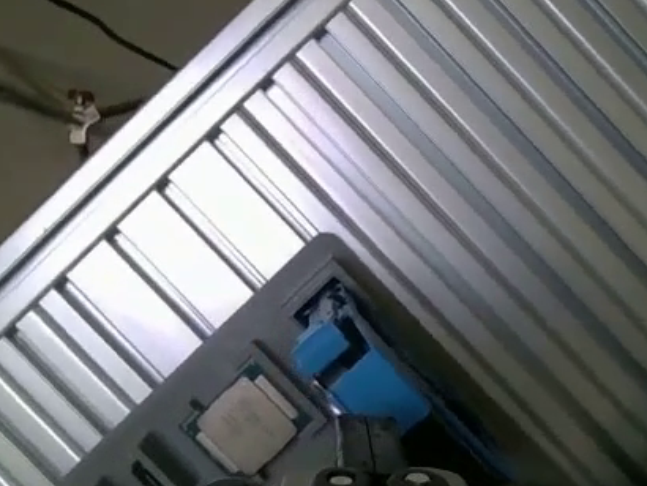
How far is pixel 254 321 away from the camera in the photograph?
0.33 meters

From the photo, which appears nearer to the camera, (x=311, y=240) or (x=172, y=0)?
(x=311, y=240)

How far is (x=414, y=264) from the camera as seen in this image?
342 millimetres

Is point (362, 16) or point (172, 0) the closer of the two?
point (362, 16)

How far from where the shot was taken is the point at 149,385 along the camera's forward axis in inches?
13.44

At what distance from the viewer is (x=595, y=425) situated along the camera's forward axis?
34.5cm

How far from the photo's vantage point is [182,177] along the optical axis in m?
0.34

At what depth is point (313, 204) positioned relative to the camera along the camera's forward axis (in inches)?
13.44

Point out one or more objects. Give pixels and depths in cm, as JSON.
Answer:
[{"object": "chip", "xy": [243, 423], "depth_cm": 32.0}, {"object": "disk", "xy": [359, 373], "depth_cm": 18.5}]

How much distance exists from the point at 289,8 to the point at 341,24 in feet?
0.10

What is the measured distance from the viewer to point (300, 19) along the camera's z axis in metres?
0.34

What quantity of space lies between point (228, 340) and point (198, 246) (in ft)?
0.17

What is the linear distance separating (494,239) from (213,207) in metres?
0.15

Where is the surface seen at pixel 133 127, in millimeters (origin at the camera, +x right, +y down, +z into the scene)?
(-102, -62, 336)

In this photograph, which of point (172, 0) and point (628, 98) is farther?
point (172, 0)

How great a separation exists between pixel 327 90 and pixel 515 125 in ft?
0.34

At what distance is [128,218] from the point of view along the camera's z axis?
13.37 inches

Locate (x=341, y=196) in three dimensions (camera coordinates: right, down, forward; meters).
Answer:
(0.010, -0.025, 0.342)
